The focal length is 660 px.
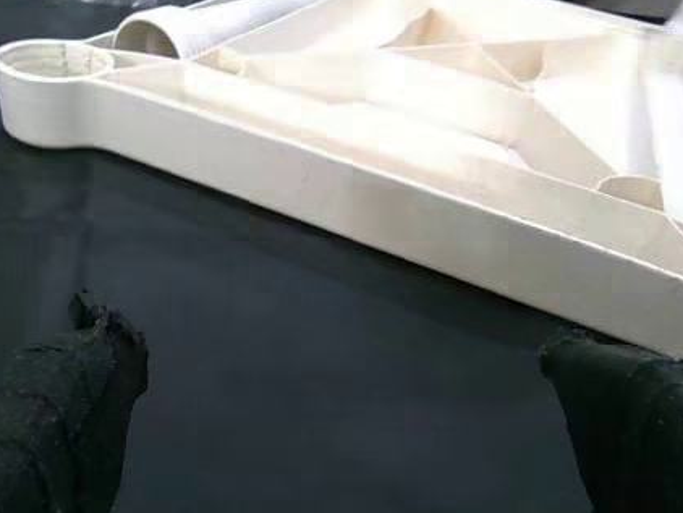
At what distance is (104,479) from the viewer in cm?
8.0

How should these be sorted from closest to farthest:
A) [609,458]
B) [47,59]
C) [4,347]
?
1. [609,458]
2. [4,347]
3. [47,59]

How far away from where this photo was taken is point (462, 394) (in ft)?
0.706

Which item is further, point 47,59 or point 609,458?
point 47,59

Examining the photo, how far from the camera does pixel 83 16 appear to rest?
0.455 meters

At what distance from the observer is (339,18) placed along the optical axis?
46.6cm

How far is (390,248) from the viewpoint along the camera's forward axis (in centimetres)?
26.9

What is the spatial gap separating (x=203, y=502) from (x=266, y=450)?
0.079 feet

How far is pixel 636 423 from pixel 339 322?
6.14 inches

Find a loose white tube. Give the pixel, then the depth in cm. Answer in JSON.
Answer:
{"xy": [188, 28], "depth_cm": 34.0}

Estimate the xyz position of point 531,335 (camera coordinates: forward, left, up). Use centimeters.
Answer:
(24.6, -7.0, -3.0)

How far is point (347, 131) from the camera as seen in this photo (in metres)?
0.292

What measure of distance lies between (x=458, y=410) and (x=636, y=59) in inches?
16.26

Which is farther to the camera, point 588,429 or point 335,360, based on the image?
point 335,360

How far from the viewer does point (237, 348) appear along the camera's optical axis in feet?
0.705

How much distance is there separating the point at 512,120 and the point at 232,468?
0.892 ft

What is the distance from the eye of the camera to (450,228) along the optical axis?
0.254 m

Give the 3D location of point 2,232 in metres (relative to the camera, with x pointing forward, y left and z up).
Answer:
(0.243, 0.129, 0.009)
